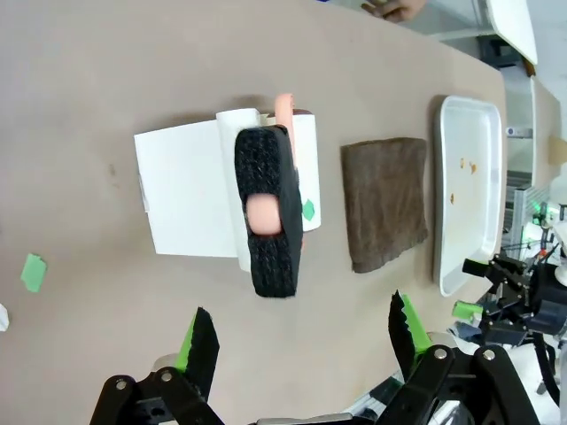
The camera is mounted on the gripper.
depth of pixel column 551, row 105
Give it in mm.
1693 millimeters
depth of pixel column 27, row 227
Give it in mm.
193 millimeters
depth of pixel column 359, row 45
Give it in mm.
353 millimeters
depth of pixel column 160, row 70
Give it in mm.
233 millimeters
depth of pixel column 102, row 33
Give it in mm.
195 millimeters
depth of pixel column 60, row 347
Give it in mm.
221 millimeters
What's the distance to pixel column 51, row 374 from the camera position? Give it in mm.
216 millimeters
